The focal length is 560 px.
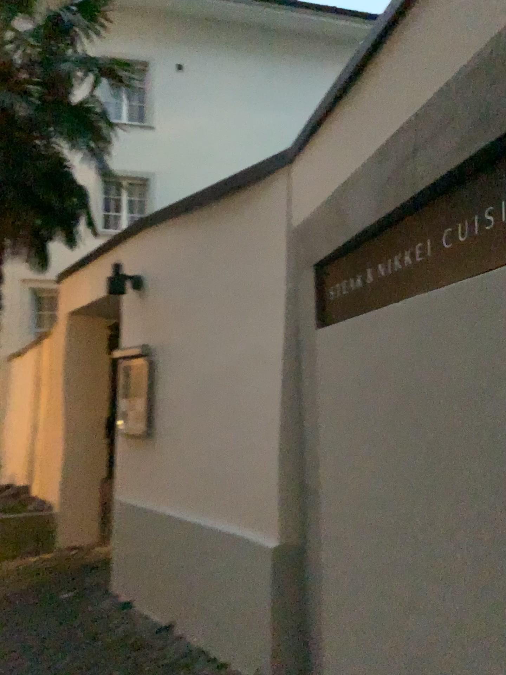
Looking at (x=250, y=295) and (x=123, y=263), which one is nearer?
(x=250, y=295)

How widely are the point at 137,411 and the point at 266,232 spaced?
1.51 m

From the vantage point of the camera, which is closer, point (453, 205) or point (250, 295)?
point (453, 205)

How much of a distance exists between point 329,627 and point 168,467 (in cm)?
145

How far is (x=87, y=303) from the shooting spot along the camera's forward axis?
4895 mm

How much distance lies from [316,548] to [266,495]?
0.38 meters

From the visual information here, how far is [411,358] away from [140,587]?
104 inches

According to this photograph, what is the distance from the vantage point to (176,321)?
11.4 feet

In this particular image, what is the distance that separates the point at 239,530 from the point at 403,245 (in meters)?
1.68

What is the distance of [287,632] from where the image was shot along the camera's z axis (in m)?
2.51

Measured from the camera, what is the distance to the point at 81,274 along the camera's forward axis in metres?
4.90

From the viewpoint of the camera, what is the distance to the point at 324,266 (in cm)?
241

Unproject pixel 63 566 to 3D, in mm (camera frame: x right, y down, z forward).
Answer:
(-1473, 1847, 4410)

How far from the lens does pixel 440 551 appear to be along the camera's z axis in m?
1.47

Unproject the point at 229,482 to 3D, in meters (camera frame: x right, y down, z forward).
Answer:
(-0.12, 0.78, 2.90)

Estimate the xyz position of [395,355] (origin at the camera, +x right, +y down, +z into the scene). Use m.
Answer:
(0.44, 0.08, 1.72)

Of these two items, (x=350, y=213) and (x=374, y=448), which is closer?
(x=374, y=448)

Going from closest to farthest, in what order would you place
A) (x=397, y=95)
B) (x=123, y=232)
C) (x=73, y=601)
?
1. (x=397, y=95)
2. (x=73, y=601)
3. (x=123, y=232)

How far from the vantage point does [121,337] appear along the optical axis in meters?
3.93

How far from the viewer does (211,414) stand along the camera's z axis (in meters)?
3.10

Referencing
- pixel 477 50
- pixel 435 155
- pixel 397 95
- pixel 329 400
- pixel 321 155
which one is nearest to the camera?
pixel 477 50

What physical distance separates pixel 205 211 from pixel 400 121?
5.95 ft

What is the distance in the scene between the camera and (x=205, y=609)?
2.90 metres
